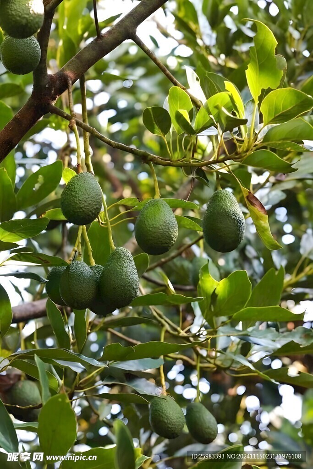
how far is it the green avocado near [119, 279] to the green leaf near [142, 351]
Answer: ~0.24 m.
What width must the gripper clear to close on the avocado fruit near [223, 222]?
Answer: ~0.06 m.
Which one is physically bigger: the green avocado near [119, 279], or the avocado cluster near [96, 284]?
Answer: The avocado cluster.
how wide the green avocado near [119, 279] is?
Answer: ~0.06 m.
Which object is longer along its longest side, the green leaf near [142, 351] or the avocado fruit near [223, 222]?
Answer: The green leaf.
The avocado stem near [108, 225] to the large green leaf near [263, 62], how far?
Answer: ~0.35 m.
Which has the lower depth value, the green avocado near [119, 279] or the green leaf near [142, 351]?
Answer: The green avocado.
